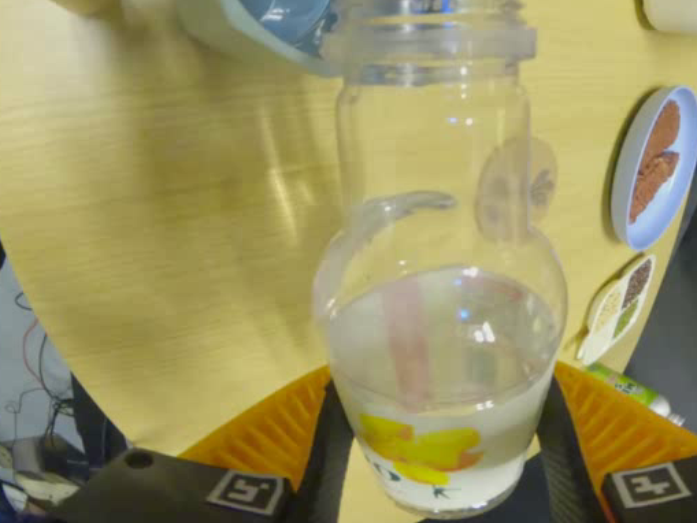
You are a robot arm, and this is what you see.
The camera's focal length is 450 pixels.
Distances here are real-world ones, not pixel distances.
| point <269, 278> to point <169, 104> dist | 12 cm |
| sensor-to-point <173, 222> distance | 21 cm |
| point <169, 104> or point <674, 226> in front | point <169, 104> |
| point <267, 326> depth | 26 cm |
| camera-nearest of point <269, 278> and point <138, 259> | point <138, 259> |
